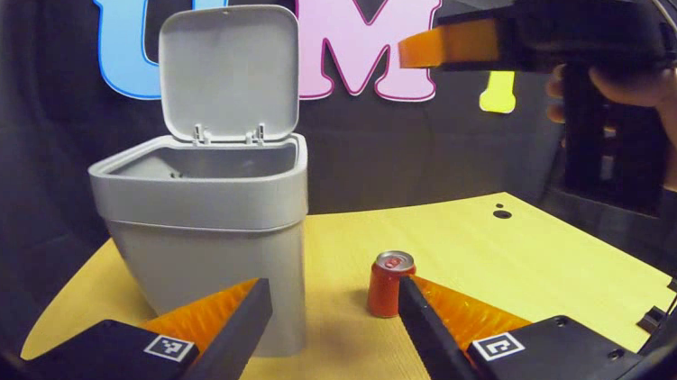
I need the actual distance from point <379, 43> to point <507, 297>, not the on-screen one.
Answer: ~62.5 cm
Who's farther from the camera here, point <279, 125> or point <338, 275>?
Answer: point <338, 275>
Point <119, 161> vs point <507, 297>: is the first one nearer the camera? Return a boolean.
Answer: true
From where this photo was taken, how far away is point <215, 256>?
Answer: ~22.5 cm
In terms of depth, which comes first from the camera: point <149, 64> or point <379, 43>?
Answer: point <149, 64>
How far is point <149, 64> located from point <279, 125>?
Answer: ~34.7 cm
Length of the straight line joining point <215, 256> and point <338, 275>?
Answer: ~33.2 cm
